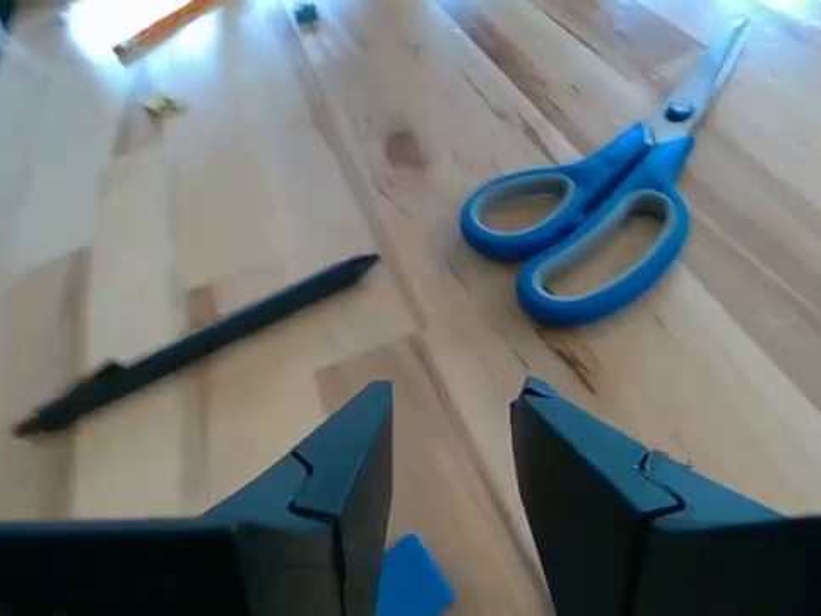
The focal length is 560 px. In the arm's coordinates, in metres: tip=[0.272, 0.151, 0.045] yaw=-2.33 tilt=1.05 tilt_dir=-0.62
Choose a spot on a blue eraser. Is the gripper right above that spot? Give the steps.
Blue eraser: at (411, 574)
Spot straight below the gripper: (495, 505)
Offset right in the picture ~ -0.022 m
Offset up in the picture ~ -0.017 m
Picture right, in the arm's axes = (cos(yaw), sin(yaw)) = (cos(-2.33), sin(-2.33)) = (-0.688, -0.725)
Picture up, in the arm's axes = (-sin(yaw), cos(yaw)) = (0.725, -0.688)
Move = offset right * picture right + offset up * picture up = -0.022 * (-0.688, -0.725) + (-0.017) * (0.725, -0.688) = (0.003, 0.028) m
Target = tip + move = (0.272, 0.151) + (0.003, 0.028) = (0.275, 0.179) m
Length of the move = sqrt(0.003**2 + 0.028**2) = 0.028 m
Lined up (within 0.02 m)? 0.028 >= 0.02, so no
